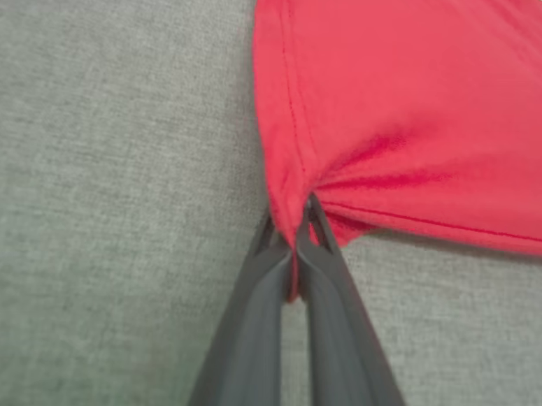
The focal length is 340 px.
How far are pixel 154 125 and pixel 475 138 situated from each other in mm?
146

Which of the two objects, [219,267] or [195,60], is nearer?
[219,267]

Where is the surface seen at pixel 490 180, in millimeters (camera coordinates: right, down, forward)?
(102, -10, 149)

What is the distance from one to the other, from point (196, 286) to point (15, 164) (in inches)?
2.49

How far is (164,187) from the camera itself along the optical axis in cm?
11.0

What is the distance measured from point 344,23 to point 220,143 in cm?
10.9

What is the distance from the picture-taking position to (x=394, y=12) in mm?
193

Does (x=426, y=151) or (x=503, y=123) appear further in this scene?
(x=503, y=123)

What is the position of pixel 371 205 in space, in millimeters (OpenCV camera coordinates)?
(37, 1, 124)

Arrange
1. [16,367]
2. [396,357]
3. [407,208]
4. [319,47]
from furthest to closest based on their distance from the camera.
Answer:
[319,47]
[407,208]
[396,357]
[16,367]

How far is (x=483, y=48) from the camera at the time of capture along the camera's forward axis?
203mm

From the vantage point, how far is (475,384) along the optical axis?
0.11 metres

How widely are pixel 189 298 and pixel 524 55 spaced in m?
0.27

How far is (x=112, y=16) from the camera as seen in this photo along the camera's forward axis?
0.439 feet

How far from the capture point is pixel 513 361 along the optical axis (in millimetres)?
117

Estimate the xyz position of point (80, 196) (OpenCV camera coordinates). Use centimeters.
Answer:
(-5.6, -0.2, 10.4)

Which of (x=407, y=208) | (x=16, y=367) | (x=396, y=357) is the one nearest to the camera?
(x=16, y=367)

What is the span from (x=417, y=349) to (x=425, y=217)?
4.8 centimetres

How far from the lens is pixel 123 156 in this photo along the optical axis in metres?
0.11

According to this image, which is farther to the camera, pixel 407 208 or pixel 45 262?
pixel 407 208

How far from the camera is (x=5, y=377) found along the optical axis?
0.09 metres

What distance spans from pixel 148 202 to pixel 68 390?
5.1cm

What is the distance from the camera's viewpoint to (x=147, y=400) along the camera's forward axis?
0.297 feet
